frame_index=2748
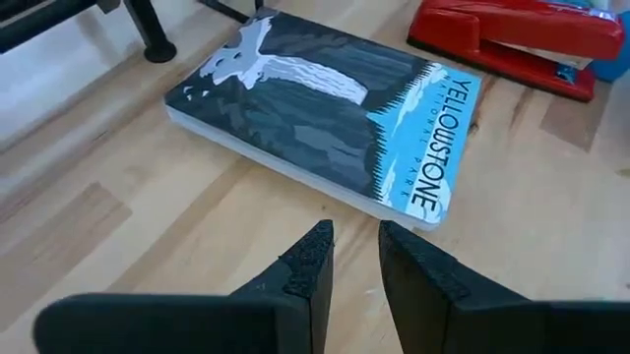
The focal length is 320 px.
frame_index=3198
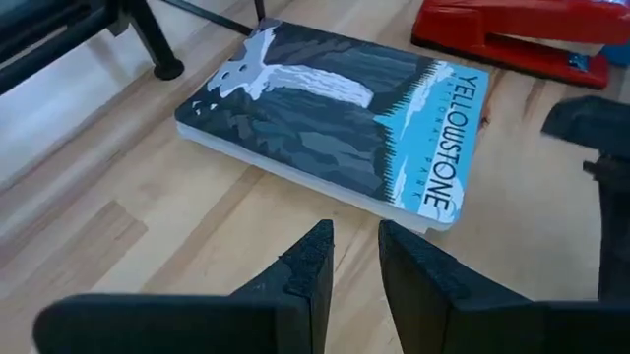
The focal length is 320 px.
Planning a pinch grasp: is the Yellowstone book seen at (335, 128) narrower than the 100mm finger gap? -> no
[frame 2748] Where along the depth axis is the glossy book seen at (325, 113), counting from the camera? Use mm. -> 242mm
